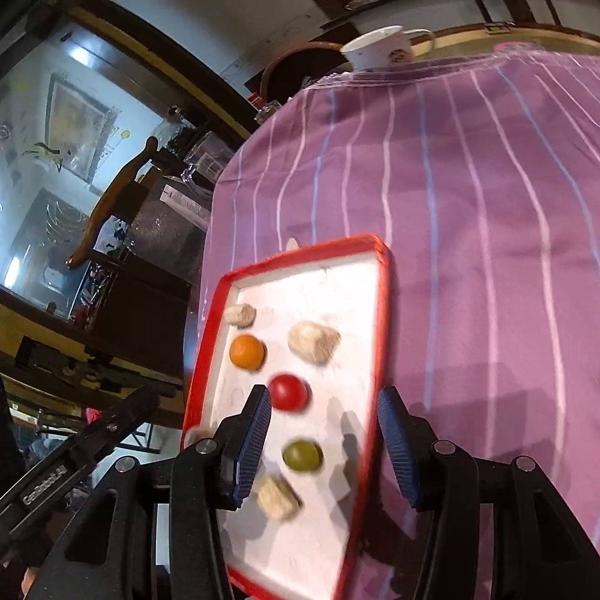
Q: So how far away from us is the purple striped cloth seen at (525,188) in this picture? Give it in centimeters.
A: 16.2
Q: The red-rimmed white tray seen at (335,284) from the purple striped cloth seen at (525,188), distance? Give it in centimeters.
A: 18.3
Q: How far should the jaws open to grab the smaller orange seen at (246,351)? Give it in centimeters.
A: 3.3
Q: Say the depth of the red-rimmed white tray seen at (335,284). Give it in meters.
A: 0.244
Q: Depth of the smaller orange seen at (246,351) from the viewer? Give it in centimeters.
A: 24.6
